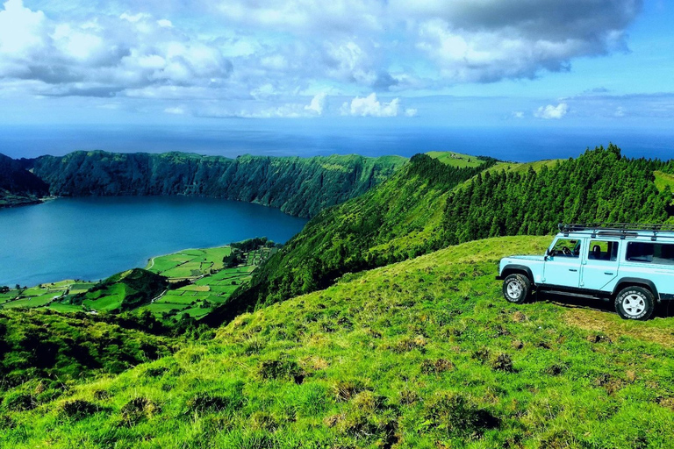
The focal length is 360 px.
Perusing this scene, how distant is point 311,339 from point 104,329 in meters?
21.8

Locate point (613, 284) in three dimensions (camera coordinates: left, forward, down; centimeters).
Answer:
(-1257, 1662, 274)

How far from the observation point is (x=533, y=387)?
36.5 feet

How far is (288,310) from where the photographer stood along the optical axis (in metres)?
28.7

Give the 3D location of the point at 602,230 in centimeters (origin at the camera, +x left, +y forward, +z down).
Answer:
(-1250, 1719, 27)

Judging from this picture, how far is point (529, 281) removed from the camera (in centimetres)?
1973

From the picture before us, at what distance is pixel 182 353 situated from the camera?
15.2 meters

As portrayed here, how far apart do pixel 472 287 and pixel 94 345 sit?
2662 cm

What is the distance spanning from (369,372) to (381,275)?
2575 centimetres

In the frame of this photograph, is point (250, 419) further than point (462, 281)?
No

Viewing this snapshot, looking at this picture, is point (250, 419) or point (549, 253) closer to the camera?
point (250, 419)

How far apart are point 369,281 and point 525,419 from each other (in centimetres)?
2577

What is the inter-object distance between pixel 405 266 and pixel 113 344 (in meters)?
30.7

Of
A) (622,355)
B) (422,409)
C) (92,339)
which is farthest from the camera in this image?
(92,339)

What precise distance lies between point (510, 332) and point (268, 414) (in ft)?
39.7

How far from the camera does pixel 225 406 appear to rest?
10.2 metres

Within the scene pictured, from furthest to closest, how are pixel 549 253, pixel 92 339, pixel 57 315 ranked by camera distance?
pixel 57 315 → pixel 92 339 → pixel 549 253

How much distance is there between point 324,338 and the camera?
17500 mm

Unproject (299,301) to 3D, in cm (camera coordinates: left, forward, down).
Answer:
(338, 3303, 695)

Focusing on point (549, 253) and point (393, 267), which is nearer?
point (549, 253)

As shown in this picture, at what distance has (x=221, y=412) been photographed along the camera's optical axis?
385 inches

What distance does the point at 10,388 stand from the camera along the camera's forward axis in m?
14.2

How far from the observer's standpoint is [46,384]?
45.4 ft
